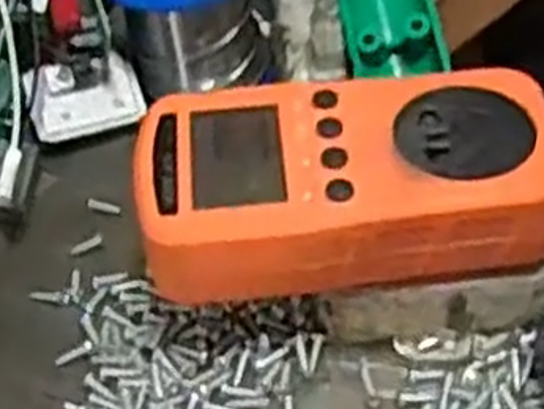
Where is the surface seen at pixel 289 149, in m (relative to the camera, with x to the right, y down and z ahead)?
(0.005, -0.017, 0.330)

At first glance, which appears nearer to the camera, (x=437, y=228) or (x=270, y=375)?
(x=437, y=228)

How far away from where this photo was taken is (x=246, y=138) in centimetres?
33.7

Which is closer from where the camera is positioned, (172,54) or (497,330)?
(497,330)

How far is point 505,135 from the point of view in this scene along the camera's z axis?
33.1cm

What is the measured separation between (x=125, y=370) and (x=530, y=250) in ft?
0.442

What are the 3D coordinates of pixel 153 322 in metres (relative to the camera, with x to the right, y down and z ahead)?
(-0.040, 0.040, 0.363)

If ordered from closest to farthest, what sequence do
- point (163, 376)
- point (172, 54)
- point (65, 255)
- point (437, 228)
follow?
point (437, 228)
point (163, 376)
point (65, 255)
point (172, 54)

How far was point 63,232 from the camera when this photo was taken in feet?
1.306

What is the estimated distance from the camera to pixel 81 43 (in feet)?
1.349

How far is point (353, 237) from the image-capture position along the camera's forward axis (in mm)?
316

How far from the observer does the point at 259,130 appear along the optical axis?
33.9cm

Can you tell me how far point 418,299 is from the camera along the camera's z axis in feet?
1.115

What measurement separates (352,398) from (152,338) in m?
0.070

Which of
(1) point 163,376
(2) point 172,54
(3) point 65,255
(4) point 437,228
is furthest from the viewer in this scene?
(2) point 172,54

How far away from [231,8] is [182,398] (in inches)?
6.23

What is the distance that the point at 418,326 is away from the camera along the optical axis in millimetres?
346

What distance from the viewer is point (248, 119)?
0.344m

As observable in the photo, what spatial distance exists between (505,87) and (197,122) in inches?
3.86

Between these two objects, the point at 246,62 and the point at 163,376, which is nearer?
the point at 163,376

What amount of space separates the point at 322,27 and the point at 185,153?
0.091 meters

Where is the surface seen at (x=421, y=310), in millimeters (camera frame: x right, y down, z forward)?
(47, 34, 343)

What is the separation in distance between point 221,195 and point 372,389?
0.269 ft
